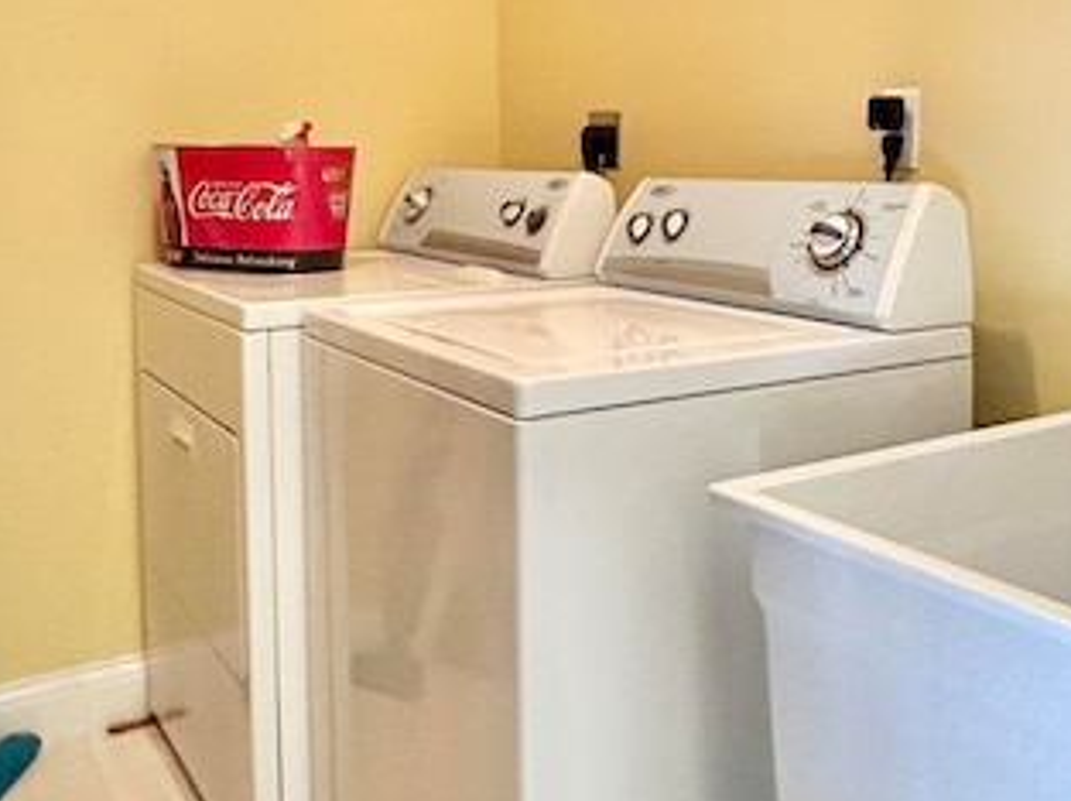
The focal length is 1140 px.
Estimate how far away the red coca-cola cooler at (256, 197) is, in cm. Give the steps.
Edges: (158, 205), (353, 205)
True span ≈ 34.5 cm
Apparent span = 353 − 158 = 195 px
Distance from the camera = focal length × true span ÷ apparent span = 1140 × 34.5 ÷ 195 = 201.7 cm
